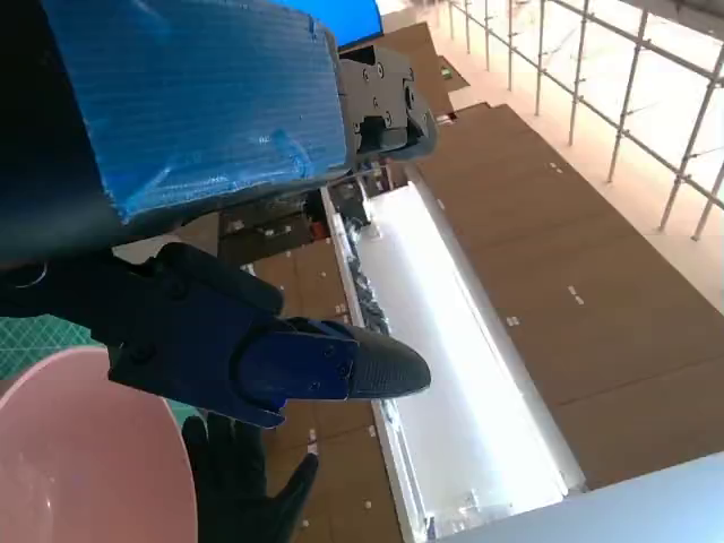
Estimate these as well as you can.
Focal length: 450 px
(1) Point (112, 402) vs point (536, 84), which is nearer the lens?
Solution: point (112, 402)
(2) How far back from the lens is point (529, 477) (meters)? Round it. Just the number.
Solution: 1.9
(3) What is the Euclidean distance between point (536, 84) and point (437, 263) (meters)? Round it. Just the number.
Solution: 2.4
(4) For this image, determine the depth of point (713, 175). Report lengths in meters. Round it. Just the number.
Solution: 2.6
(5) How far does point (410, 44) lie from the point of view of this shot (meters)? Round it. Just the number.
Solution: 4.7
